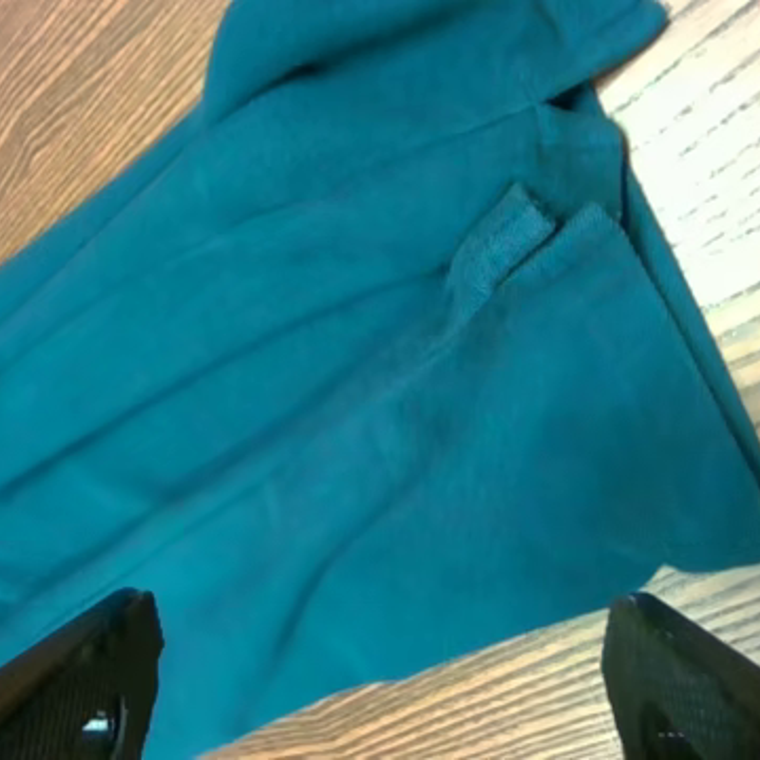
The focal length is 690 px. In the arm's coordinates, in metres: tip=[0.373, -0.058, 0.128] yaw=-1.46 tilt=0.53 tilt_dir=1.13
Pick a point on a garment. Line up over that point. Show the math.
Garment: pixel (328, 400)
Where the gripper would land: (574, 430)
Gap right in the picture ≈ -0.092 m
Gap up in the picture ≈ 0.000 m
Picture right, in the arm's axes = (cos(yaw), sin(yaw)) = (cos(-1.46), sin(-1.46)) = (0.111, -0.994)
Picture up, in the arm's axes = (-sin(yaw), cos(yaw)) = (0.994, 0.111)
Move = gap right × picture right + gap up × picture up = -0.092 × (0.111, -0.994) + 0.000 × (0.994, 0.111) = (-0.010, 0.091) m
Goal = tip + move = (0.373, -0.058) + (-0.010, 0.091) = (0.363, 0.033) m
Length of the move = √((-0.010)² + 0.091²) = 0.092 m
Lined up before moving (within 0.02 m)? 0.092 ≥ 0.02, so no
